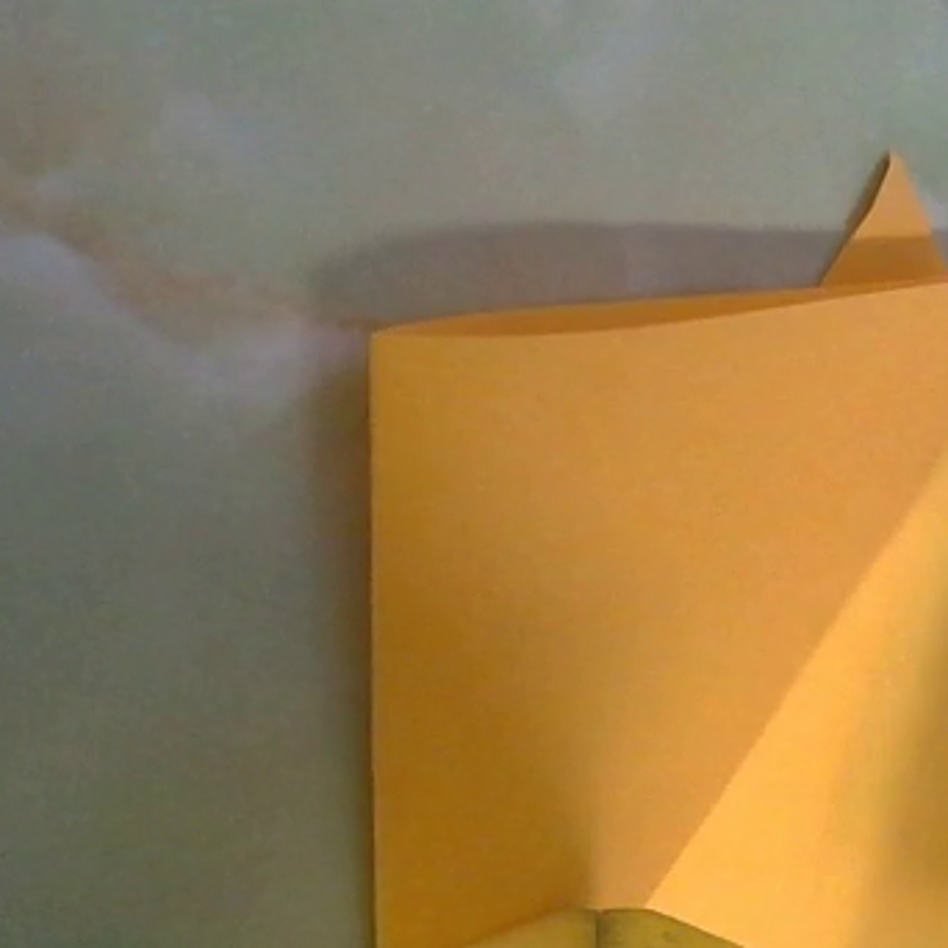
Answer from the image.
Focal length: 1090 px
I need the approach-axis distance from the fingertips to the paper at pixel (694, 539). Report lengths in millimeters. 12 mm
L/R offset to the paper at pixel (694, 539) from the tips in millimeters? 8 mm right
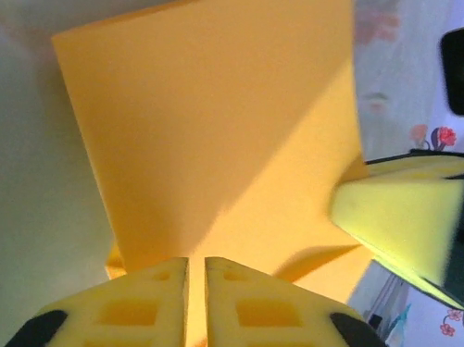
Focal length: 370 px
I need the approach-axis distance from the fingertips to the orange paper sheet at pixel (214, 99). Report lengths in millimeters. 16 mm
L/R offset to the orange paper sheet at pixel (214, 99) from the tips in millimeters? 4 mm right
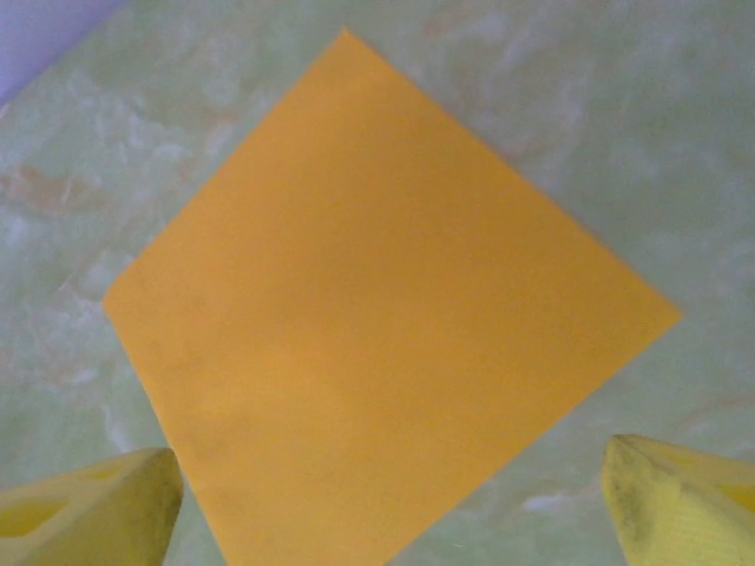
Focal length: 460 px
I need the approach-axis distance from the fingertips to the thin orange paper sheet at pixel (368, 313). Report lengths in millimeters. 100 mm
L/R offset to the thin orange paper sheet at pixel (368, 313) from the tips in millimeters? 7 mm left
